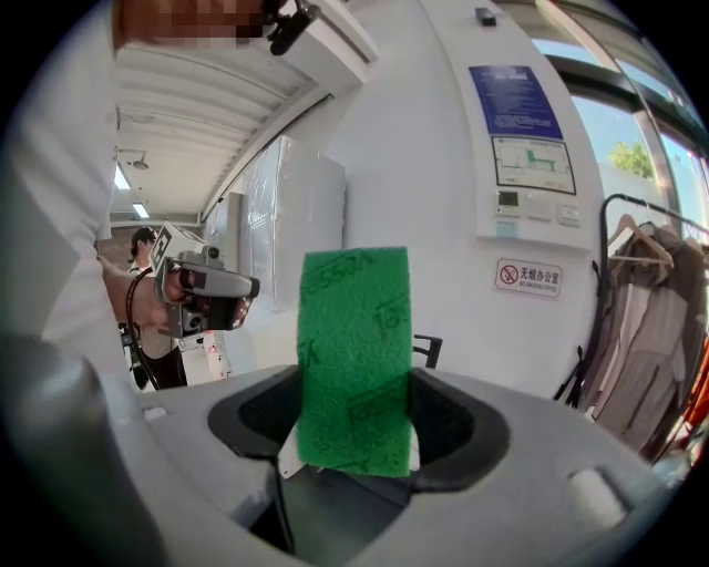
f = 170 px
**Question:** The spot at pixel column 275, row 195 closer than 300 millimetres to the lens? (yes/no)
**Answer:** No

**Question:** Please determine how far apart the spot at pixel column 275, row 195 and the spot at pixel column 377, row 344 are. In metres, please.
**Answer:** About 0.633 metres

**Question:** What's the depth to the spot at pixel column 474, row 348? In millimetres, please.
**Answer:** About 550 millimetres

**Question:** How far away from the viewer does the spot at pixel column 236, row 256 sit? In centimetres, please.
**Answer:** About 81.6 centimetres

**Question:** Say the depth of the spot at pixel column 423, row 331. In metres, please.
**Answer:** About 0.669 metres

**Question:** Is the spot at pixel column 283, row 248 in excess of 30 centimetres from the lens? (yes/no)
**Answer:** Yes

